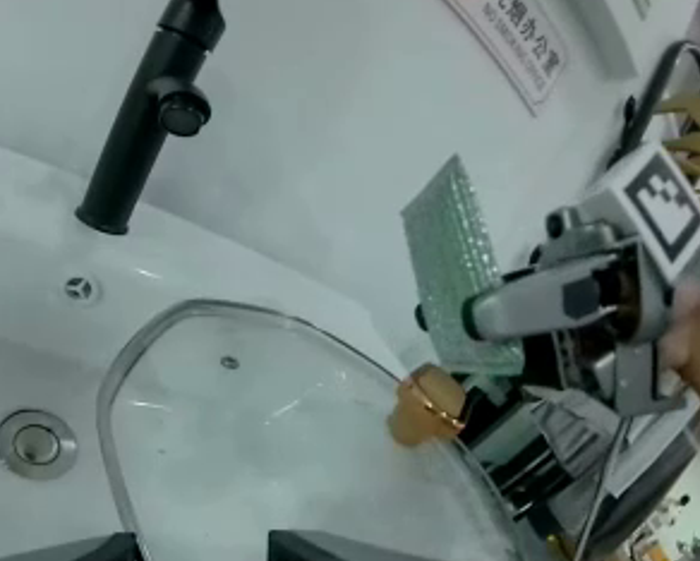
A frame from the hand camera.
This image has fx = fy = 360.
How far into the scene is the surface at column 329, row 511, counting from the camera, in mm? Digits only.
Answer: 310
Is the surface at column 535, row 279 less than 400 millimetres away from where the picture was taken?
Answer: Yes
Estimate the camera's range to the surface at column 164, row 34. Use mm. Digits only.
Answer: 210
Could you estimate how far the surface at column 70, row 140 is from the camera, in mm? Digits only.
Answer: 274
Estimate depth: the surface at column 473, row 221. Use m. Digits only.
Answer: 0.228
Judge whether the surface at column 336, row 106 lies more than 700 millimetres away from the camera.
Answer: No
